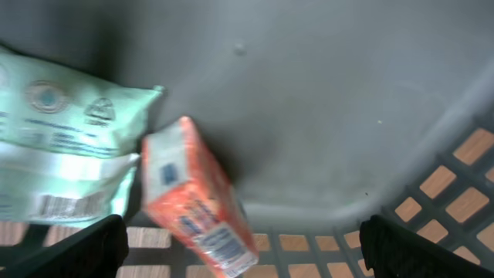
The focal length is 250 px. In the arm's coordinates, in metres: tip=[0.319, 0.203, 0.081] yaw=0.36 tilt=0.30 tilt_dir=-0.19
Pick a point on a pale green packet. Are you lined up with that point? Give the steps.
Pale green packet: pixel (71, 114)
Spot straight below the gripper: (218, 136)
Offset right in the image: about -0.058 m
Offset up in the image: about 0.035 m
Image right, in the arm's axes = (cos(yaw), sin(yaw)) = (cos(0.36), sin(0.36)) = (0.936, 0.352)
Image up, in the arm's axes = (-sin(yaw), cos(yaw)) = (-0.352, 0.936)
Move = offset right * image right + offset up * image up = -0.058 * (0.936, 0.352) + 0.035 * (-0.352, 0.936) = (-0.067, 0.012) m
Goal = tip + move = (0.319, 0.203) + (-0.067, 0.012) = (0.252, 0.215) m
Distance to move = sqrt((-0.067)^2 + 0.012^2) = 0.068 m
Lined up (within 0.02 m)? 0.068 >= 0.02, so no
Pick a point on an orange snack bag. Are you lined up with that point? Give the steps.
Orange snack bag: pixel (189, 195)
Spot straight below the gripper: (218, 136)
Offset right in the image: about -0.018 m
Offset up in the image: about 0.008 m (measured parallel to the ground, though from here the point appears below the landing spot)
Image right, in the arm's axes = (cos(yaw), sin(yaw)) = (cos(0.36), sin(0.36)) = (0.936, 0.352)
Image up, in the arm's axes = (-sin(yaw), cos(yaw)) = (-0.352, 0.936)
Move = offset right * image right + offset up * image up = -0.018 * (0.936, 0.352) + 0.008 * (-0.352, 0.936) = (-0.020, 0.001) m
Goal = tip + move = (0.319, 0.203) + (-0.020, 0.001) = (0.299, 0.204) m
Distance to move = sqrt((-0.020)^2 + 0.001^2) = 0.02002 m
Lined up (within 0.02 m)? 0.02002 >= 0.02, so no
